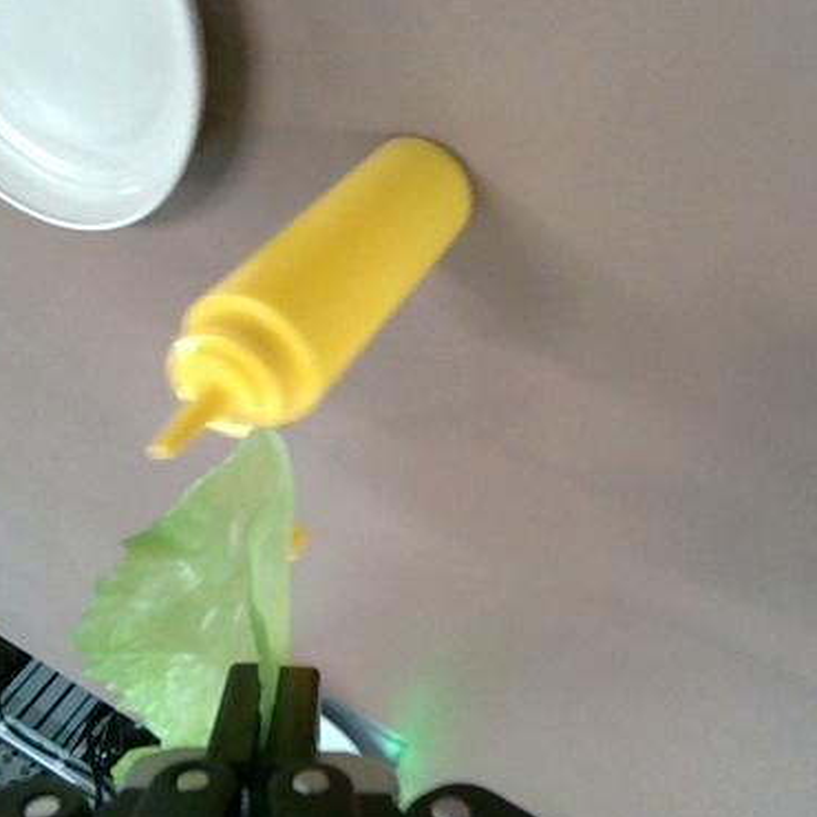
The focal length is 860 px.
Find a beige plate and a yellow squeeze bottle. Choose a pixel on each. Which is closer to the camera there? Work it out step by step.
Beige plate: pixel (20, 40), depth ≈ 40.3 cm
Yellow squeeze bottle: pixel (330, 283), depth ≈ 26.9 cm
Comparison: 26.9 < 40.3
Closer: yellow squeeze bottle
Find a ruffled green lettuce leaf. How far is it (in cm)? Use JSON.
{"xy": [186, 592], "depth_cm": 15.4}
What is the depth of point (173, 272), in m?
0.455
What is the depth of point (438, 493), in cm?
45.5
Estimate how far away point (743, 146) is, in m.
0.283
